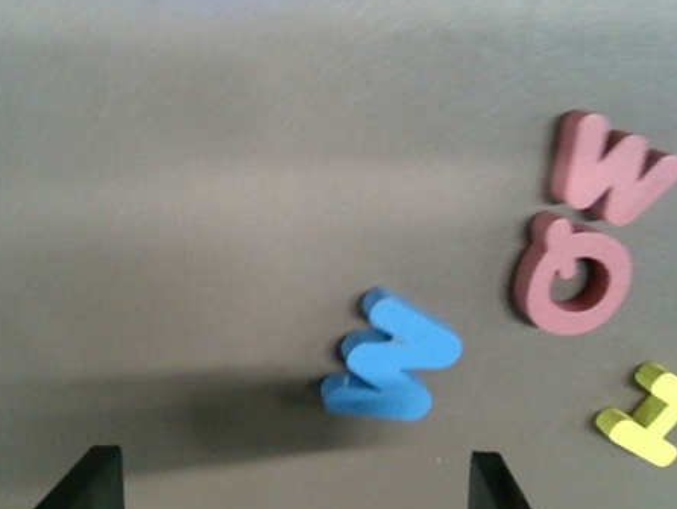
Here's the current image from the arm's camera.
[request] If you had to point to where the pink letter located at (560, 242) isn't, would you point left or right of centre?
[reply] Left
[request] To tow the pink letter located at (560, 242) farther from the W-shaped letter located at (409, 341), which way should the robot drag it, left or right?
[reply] Right
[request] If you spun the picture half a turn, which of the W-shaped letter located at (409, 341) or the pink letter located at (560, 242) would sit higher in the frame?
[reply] The W-shaped letter
